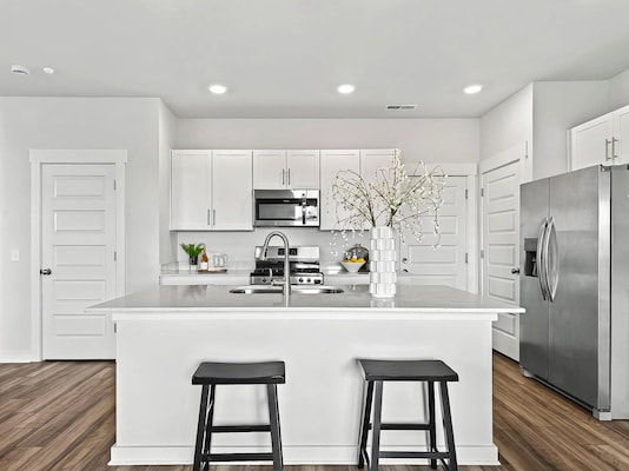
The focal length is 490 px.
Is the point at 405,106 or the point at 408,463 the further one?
the point at 405,106

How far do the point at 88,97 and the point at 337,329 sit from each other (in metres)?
3.74

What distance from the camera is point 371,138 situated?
5.64 metres

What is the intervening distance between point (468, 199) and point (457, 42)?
245 centimetres

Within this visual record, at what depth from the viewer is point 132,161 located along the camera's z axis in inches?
193

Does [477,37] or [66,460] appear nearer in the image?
[66,460]

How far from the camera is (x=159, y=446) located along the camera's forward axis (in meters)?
2.59

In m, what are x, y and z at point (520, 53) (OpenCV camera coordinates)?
(1.58, -1.39, 3.73)

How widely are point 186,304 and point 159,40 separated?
6.80 ft

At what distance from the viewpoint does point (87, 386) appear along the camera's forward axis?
4.02 meters

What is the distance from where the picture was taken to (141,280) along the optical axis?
487 cm

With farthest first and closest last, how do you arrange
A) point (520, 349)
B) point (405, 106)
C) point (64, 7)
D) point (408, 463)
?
point (405, 106)
point (520, 349)
point (64, 7)
point (408, 463)

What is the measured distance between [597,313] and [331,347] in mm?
1869

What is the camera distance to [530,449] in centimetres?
272

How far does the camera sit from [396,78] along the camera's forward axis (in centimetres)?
429

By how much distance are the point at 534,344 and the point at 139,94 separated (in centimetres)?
424

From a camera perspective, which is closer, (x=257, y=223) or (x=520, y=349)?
(x=520, y=349)

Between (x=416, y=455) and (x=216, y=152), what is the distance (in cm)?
403

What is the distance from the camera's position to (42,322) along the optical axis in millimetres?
4894

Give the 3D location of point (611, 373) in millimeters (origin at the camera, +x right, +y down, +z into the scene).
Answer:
(1961, 912, 3153)

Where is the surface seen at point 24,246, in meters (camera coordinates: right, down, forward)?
(-2.86, 0.11, 4.93)

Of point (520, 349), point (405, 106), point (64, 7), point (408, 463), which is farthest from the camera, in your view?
point (405, 106)

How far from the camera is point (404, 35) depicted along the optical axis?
344 cm
